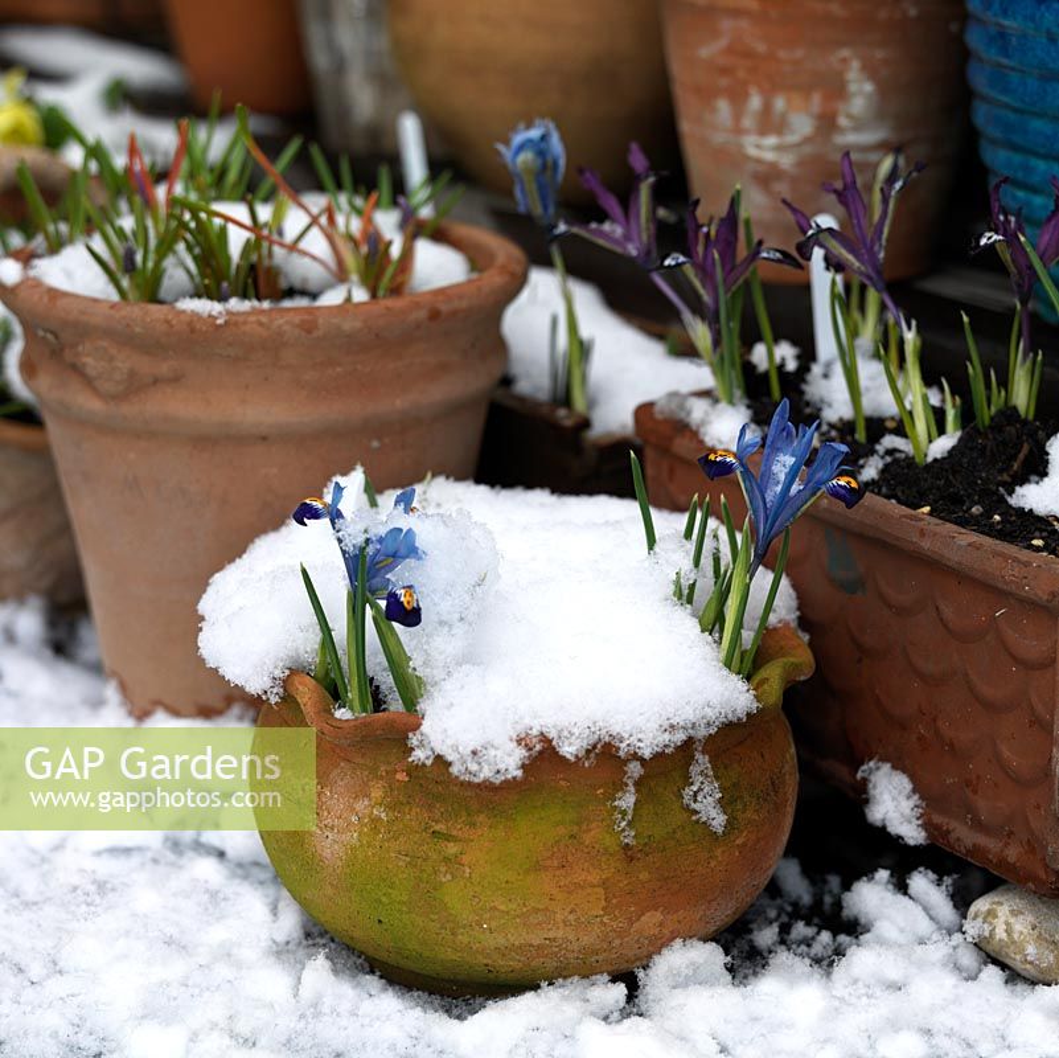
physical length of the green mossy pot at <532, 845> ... 23.0 cm
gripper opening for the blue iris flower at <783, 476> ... 6.0 cm
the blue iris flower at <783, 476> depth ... 103.6 cm
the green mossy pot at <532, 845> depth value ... 105.9 cm
